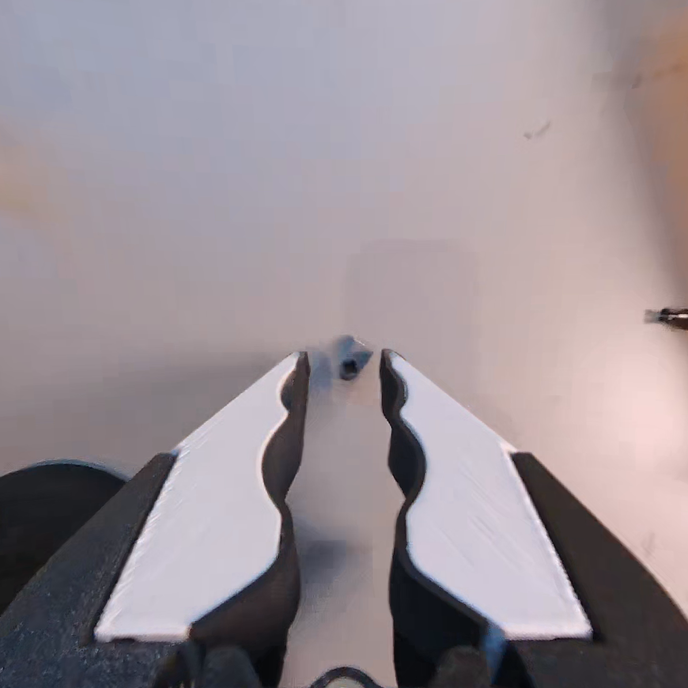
Question: From the camera, how far is the point at (313, 424), in inches?
Answer: The z-distance from the camera to the point at (313, 424) is 6 in.

Question: At what distance from the camera does the point at (162, 211) appear, in inches?
Answer: The point at (162, 211) is at a depth of 7 in.

Question: what depth is the point at (279, 286) at
I need it in inches.
Answer: The estimated depth of the point at (279, 286) from the camera is 7 in.

Question: Which is farther out, the point at (507, 307) or the point at (174, 491)?
Answer: Of the pair the point at (507, 307) and the point at (174, 491), the one farther out is the point at (507, 307).

